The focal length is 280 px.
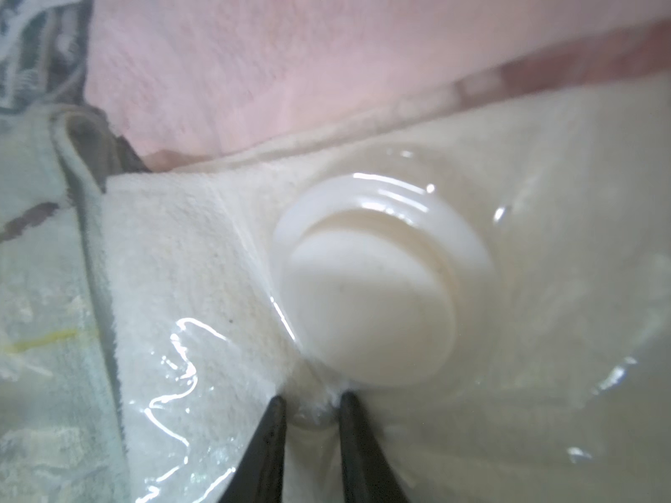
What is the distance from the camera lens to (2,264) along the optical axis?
0.105 m

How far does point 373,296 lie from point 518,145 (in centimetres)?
5.2

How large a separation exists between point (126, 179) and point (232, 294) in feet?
0.193

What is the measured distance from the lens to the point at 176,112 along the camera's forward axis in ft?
0.335

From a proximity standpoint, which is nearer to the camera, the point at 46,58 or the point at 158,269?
the point at 158,269

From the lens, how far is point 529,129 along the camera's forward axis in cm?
7.5

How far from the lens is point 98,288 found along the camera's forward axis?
102 millimetres

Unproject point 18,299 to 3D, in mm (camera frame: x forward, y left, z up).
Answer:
(105, 131, -18)

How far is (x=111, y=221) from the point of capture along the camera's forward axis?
0.099 meters

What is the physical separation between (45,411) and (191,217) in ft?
0.332

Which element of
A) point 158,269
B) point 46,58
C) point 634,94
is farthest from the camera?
point 46,58

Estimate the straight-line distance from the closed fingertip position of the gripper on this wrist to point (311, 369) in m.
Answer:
0.013

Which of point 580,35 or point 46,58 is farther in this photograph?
point 46,58

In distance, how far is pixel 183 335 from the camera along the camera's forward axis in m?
0.096

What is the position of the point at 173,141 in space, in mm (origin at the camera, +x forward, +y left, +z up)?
(103, 62, 39)

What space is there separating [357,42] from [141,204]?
89 millimetres

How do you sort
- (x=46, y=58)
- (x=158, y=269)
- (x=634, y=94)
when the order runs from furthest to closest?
(x=46, y=58) > (x=158, y=269) > (x=634, y=94)

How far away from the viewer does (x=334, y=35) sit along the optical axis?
8.6cm

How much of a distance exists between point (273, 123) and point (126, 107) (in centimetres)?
7.0

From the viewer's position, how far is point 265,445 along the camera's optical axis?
0.230 feet

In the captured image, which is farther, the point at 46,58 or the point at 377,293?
the point at 46,58

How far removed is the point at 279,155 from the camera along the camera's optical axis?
0.091m

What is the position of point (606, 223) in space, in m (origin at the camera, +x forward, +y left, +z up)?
(0.072, -0.063, 0.006)

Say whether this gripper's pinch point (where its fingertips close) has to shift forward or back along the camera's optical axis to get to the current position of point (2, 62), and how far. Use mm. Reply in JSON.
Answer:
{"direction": "forward", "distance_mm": 25}

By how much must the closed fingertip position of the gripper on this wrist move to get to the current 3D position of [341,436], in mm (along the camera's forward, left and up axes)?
(-12, -9, 0)

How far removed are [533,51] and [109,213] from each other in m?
0.141

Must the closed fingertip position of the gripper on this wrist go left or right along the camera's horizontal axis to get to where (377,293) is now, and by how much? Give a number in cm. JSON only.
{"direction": "right", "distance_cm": 2.0}
